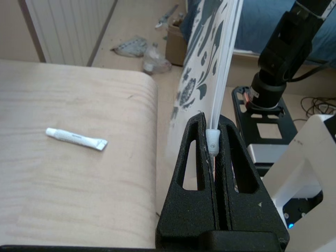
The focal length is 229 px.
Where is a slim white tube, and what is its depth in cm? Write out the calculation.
Pixel: (76, 139)
Edge pixels: (45, 131), (106, 146)
Size in the image = sqrt((106 - 45)^2 + (146 - 131)^2) = 63 px
Physical size ≈ 7.7 cm
Depth = focal length * physical size / size in the image = 229 * 7.7 / 63 = 28.0 cm
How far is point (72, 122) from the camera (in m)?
0.31
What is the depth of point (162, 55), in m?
1.59
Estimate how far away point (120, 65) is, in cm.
161.9
